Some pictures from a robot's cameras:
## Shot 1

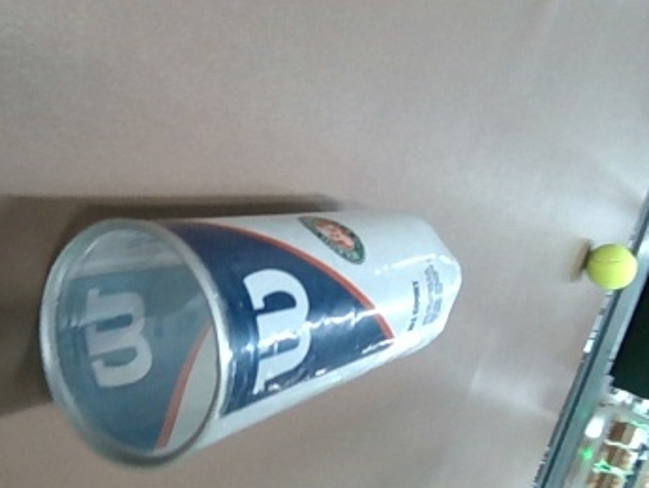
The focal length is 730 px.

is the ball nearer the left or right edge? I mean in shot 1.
Right

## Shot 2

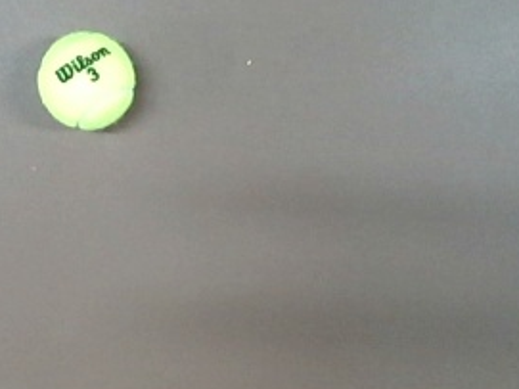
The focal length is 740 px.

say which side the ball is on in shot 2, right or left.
Left

